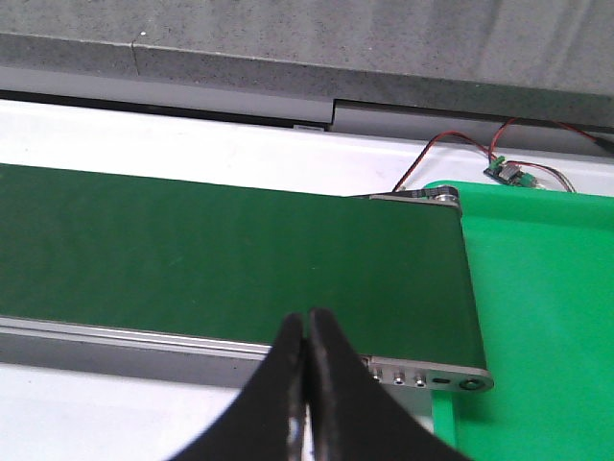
Input: How far off is the small circuit board at (508, 173) from whoever took this picture (inches)? Leave out the unit. If it isn't there, say "can't see it".
Output: 21
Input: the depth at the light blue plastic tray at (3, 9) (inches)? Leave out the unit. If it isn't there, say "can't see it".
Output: can't see it
Input: Are the camera and the green conveyor belt at (221, 259) less than 6 inches apart? If it isn't there, say "can't see it".
Output: nope
